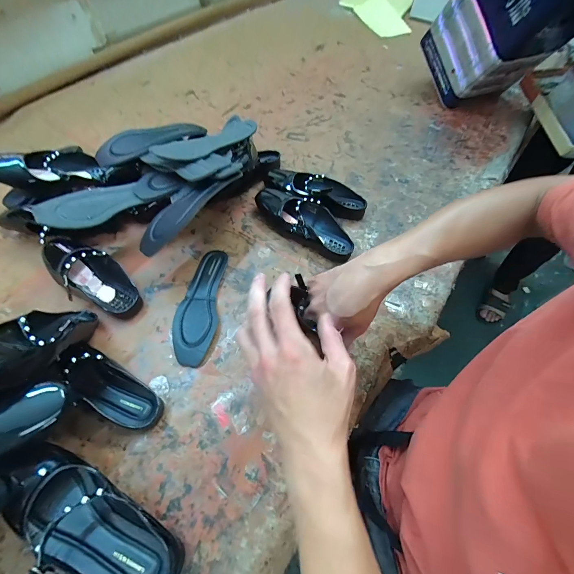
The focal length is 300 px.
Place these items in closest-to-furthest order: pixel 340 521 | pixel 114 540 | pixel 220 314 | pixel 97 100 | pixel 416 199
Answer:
pixel 340 521
pixel 114 540
pixel 220 314
pixel 416 199
pixel 97 100

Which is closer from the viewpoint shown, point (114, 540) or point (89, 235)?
point (114, 540)

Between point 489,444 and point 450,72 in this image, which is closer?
point 489,444

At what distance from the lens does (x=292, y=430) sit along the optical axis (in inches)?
9.21

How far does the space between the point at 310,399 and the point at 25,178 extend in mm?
749

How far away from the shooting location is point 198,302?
524 millimetres

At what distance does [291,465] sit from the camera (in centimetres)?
23.0

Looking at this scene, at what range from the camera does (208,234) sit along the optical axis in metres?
0.62

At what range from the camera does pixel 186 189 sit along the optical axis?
54.0 centimetres

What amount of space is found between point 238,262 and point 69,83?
0.93 m

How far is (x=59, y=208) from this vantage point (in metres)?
0.49

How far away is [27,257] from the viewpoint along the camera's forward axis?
586 millimetres

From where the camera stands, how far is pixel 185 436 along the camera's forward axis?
1.382 ft

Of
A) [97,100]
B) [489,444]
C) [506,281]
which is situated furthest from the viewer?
[506,281]

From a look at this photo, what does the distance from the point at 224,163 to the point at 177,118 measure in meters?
0.45

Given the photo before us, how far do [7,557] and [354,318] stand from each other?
0.51m

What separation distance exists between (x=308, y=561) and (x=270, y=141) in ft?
2.74

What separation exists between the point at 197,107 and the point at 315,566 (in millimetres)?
1039

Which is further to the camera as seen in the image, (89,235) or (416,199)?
(416,199)

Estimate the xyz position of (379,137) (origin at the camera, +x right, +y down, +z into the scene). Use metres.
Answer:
(0.244, -0.396, 0.783)

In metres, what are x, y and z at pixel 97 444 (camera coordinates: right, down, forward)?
(-0.266, 0.221, 0.415)

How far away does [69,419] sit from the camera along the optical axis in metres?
0.42

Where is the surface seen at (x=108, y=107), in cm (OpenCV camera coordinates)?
(-52.4, -52.9, 87.1)
